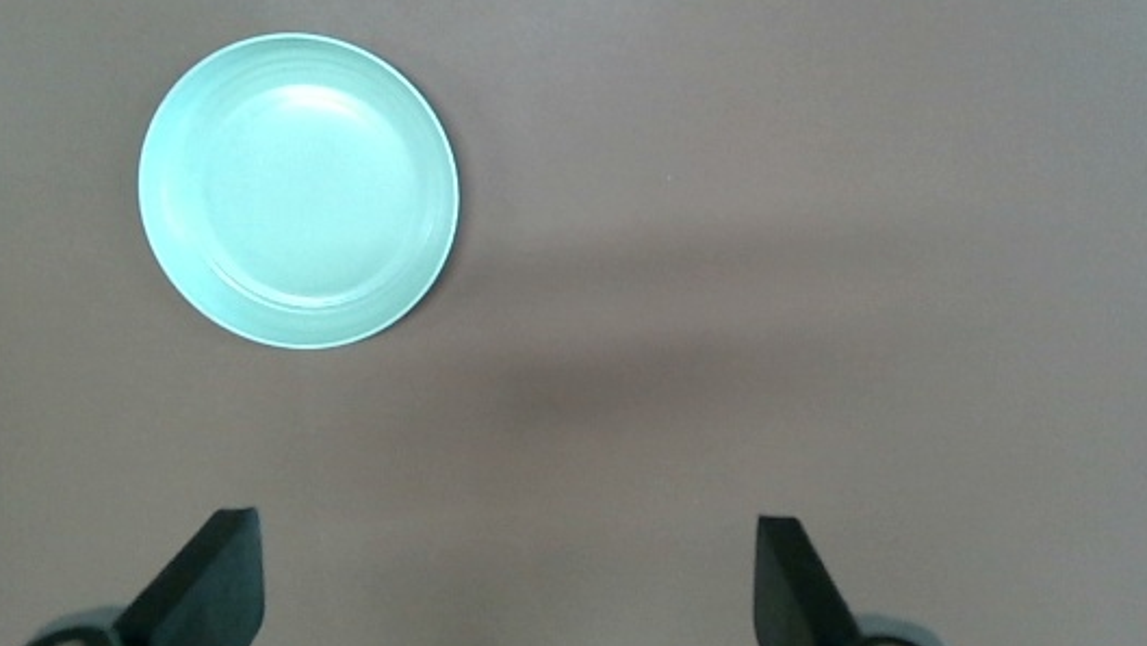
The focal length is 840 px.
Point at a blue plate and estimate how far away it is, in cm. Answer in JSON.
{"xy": [298, 189], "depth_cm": 54.0}
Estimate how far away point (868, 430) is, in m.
0.570
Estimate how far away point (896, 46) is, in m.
0.534
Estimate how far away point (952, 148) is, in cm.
54.3
